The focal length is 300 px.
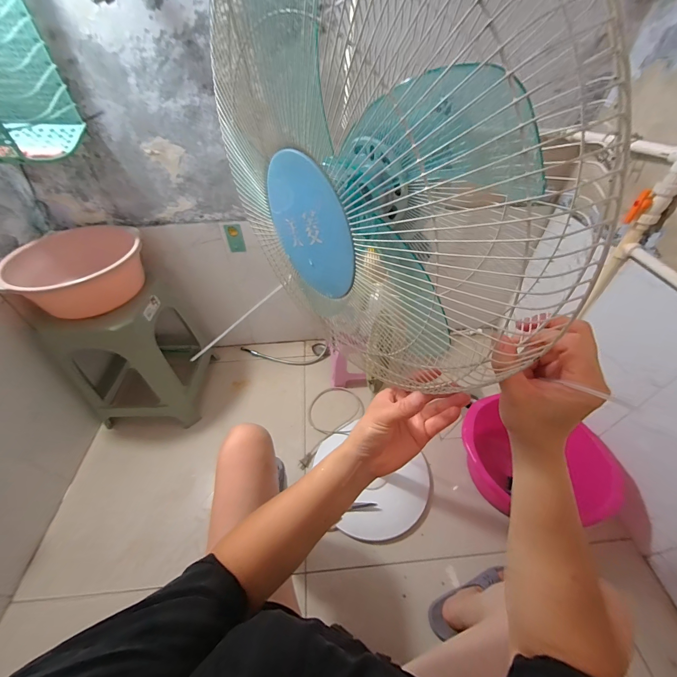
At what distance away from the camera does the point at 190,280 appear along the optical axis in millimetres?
1238

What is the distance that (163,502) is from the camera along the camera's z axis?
1.04 metres

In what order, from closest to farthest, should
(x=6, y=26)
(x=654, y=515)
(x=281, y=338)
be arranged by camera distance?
(x=6, y=26)
(x=654, y=515)
(x=281, y=338)

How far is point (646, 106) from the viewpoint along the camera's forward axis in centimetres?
82.8

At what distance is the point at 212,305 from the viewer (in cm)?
135.3

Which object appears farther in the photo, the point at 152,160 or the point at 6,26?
the point at 152,160

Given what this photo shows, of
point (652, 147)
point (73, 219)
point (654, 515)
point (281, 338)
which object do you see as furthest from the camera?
point (281, 338)

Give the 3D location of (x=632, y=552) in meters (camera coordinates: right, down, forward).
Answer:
(0.902, 0.656, 0.925)

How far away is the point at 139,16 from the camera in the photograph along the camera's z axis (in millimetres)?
710

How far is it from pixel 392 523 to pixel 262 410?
2.096ft

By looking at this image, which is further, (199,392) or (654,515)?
(199,392)

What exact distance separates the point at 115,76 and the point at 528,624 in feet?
4.32

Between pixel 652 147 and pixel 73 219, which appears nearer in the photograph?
pixel 652 147

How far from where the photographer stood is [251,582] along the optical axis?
0.33 m

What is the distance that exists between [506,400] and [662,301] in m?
0.90

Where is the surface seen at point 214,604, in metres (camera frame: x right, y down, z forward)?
(-0.115, 0.247, 0.281)

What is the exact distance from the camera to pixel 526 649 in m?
0.29

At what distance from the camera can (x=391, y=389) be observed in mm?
370

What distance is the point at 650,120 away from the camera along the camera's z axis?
2.720ft

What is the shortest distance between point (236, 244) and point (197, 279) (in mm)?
270

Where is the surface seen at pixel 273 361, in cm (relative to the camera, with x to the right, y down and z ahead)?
(-31.2, 11.2, 145.1)

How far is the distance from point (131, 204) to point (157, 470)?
929mm

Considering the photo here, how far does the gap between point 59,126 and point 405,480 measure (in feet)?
4.67
